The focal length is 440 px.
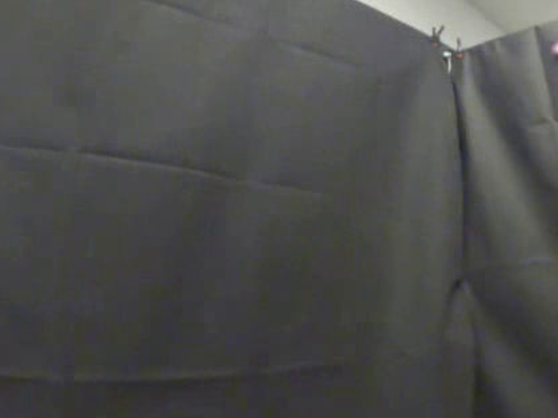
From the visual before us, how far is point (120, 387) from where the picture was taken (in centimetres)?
64.0

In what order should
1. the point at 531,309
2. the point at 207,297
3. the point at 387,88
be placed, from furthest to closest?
the point at 387,88 > the point at 531,309 > the point at 207,297

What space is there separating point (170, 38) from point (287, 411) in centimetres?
88.4

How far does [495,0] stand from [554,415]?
3064mm

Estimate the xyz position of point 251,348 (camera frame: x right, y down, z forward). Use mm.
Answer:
(-66, 286, 771)

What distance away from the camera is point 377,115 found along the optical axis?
1.149 metres

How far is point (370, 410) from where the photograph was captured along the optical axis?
2.713 ft

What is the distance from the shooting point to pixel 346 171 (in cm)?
102.4

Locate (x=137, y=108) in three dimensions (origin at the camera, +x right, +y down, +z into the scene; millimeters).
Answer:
(-289, -211, 788)

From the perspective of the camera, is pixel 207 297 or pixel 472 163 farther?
pixel 472 163

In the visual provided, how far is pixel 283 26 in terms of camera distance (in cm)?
105.6

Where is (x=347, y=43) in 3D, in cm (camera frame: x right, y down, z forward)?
(16.3, -54.5, 117.3)

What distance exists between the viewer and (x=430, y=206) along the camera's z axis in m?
1.141

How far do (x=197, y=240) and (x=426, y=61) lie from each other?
1.095 metres

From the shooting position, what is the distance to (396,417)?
33.31 inches

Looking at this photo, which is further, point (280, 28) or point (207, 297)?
point (280, 28)

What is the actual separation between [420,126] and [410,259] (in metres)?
0.494

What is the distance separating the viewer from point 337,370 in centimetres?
83.1

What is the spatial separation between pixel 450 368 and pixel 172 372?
701mm

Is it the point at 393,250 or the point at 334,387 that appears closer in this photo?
the point at 334,387

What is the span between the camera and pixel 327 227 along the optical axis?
0.942 m

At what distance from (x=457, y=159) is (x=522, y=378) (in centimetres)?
79.6

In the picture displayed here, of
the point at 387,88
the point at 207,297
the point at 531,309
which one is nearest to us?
the point at 207,297
